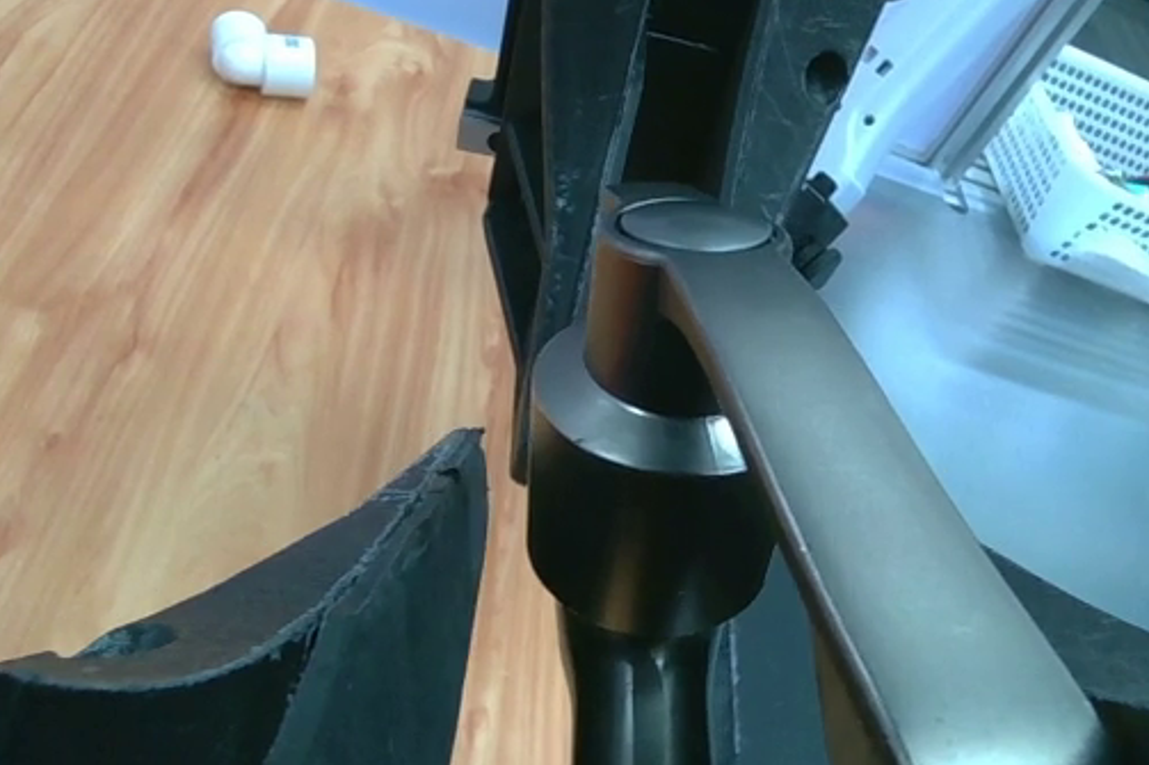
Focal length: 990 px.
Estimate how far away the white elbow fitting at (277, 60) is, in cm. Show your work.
Actual span ≈ 6.5 cm
Edges: (210, 38), (316, 73)
Span in pixels = sqrt((316 - 210)^2 + (73 - 38)^2) = 112 px
Depth = focal length * actual span / span in pixels = 990 * 6.5 / 112 = 57.5 cm
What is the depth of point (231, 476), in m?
0.450
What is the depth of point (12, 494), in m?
0.407
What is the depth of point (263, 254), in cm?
53.9
